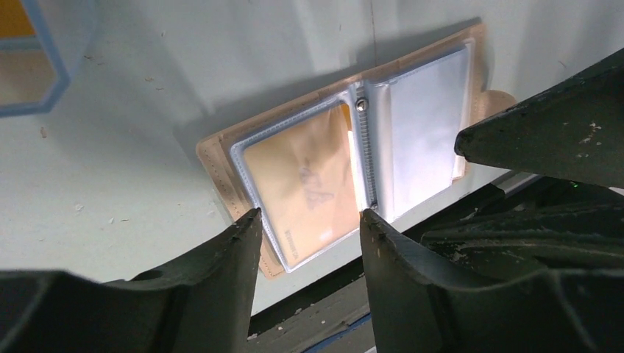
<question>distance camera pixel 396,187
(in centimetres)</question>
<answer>18.8 centimetres</answer>
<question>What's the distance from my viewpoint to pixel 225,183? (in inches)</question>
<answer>5.8 inches</answer>
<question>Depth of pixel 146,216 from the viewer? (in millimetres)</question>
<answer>142 millimetres</answer>
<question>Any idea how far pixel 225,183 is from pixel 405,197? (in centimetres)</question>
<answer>11.1 centimetres</answer>
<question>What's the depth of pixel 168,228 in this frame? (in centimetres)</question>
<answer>15.0 centimetres</answer>
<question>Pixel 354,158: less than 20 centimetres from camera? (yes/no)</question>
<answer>yes</answer>
